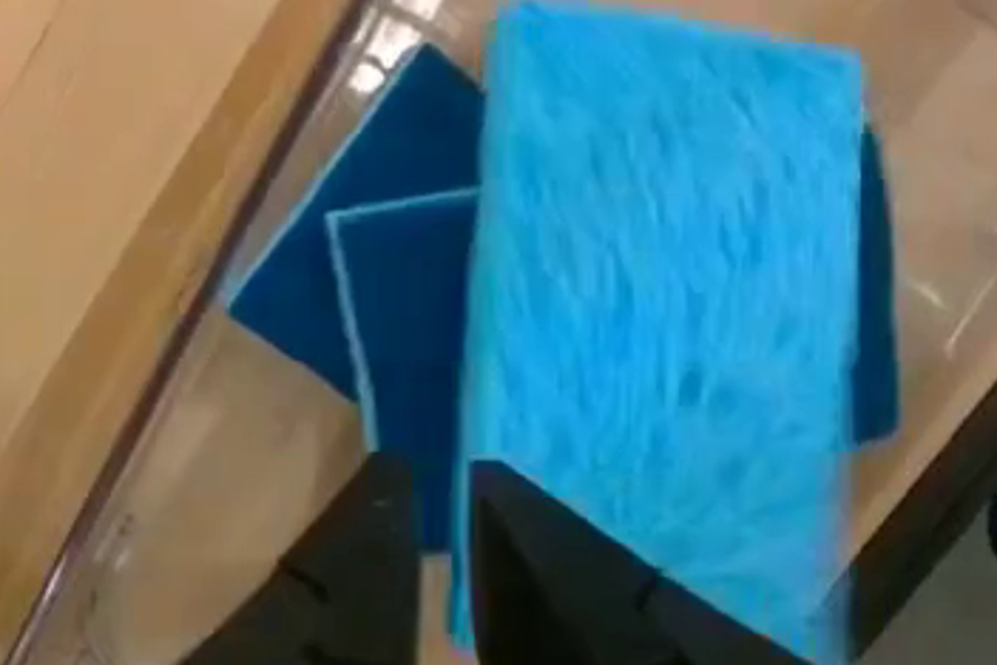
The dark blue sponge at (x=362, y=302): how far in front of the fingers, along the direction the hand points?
The fingertips would draw even with the dark blue sponge at (x=362, y=302) after a forward move of 59mm.
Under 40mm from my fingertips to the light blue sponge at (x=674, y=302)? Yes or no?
No
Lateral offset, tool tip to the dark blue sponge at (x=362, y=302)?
Relative to the jaws, the side-to-side position of the dark blue sponge at (x=362, y=302) is 12mm left.
